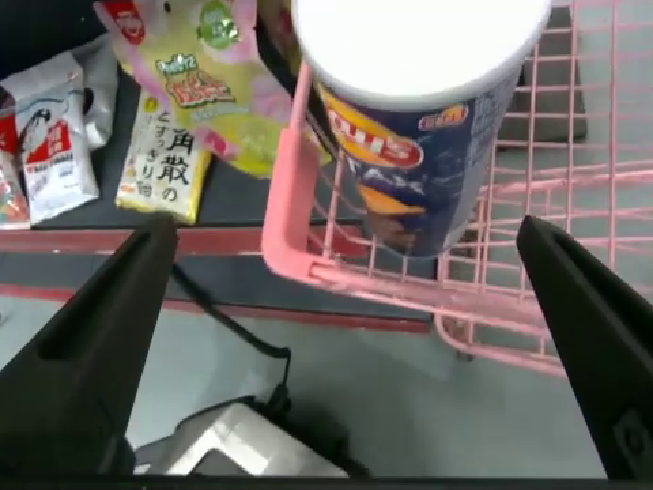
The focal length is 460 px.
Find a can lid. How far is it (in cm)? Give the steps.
Location: (404, 55)
Edge pixels: (305, 55), (527, 55)
Span in the image = 527 - 305 = 222 px
Physical span ≈ 6.2 cm
Depth = focal length * physical span / span in the image = 460 * 6.2 / 222 = 12.8 cm
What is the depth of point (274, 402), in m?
0.831
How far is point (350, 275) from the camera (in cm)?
21.2
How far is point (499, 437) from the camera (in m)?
0.790
